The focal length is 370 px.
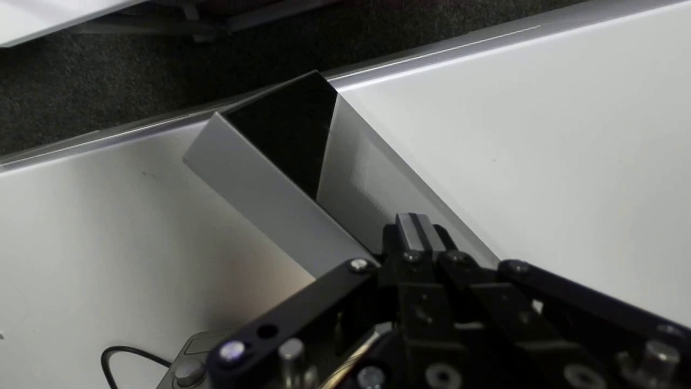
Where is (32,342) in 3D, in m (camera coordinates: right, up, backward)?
(-0.467, -0.225, -0.561)

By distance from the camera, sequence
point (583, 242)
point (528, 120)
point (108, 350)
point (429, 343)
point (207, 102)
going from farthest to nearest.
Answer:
point (207, 102), point (108, 350), point (583, 242), point (528, 120), point (429, 343)

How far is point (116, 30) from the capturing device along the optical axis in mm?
681

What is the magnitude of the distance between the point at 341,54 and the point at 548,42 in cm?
94.2

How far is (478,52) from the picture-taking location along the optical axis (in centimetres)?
35.9

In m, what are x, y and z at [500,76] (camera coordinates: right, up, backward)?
(0.157, 0.115, -0.360)

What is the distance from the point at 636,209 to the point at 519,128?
15.9cm

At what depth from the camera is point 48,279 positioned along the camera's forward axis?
1.675ft

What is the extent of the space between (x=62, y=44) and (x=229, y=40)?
60.6 cm

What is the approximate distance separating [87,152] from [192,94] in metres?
0.955

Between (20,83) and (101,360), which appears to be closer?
(101,360)

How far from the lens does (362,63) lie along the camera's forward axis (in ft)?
3.549

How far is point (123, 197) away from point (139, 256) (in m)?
0.083

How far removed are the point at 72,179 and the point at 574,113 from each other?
1.859 feet

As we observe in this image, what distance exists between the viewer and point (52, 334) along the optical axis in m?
0.551

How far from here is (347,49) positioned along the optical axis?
3.955 feet

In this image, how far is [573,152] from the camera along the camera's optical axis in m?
0.380

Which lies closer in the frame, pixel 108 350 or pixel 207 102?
pixel 108 350

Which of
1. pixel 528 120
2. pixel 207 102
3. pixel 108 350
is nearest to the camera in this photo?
pixel 528 120

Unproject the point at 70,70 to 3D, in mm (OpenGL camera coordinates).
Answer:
(-966, 444, -1329)

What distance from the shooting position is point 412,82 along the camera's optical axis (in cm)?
37.0

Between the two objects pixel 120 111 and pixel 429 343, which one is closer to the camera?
pixel 429 343

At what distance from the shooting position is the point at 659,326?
0.091 metres
